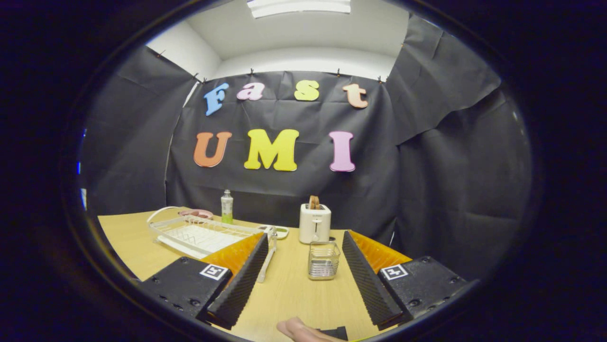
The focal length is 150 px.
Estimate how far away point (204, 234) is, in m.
0.451
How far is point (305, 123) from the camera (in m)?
0.991
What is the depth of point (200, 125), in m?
0.948
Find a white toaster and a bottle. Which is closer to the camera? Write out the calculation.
White toaster: pixel (315, 219), depth: about 56.4 cm
Bottle: pixel (226, 198), depth: about 64.3 cm
Comparison: 56.4 < 64.3
Closer: white toaster
